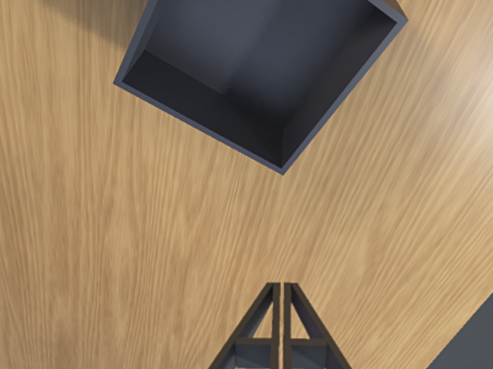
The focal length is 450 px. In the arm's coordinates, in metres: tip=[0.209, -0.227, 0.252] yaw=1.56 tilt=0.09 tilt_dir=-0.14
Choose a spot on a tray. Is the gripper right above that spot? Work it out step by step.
Tray: at (258, 49)
Spot straight below the gripper: (290, 38)
Offset right in the picture ~ -0.017 m
Offset up in the picture ~ -0.006 m
Picture right, in the arm's axes = (cos(yaw), sin(yaw)) = (cos(1.56), sin(1.56)) = (0.011, 1.000)
Picture up, in the arm's axes = (-sin(yaw), cos(yaw)) = (-1.000, 0.011)
Move = offset right * picture right + offset up * picture up = -0.017 * (0.011, 1.000) + (-0.006) * (-1.000, 0.011) = (0.006, -0.017) m
Target = tip + move = (0.209, -0.227) + (0.006, -0.017) = (0.215, -0.244) m
Length of the move = sqrt(0.006**2 + (-0.017)**2) = 0.018 m
Lined up (within 0.02 m)? 0.018 < 0.02, so yes
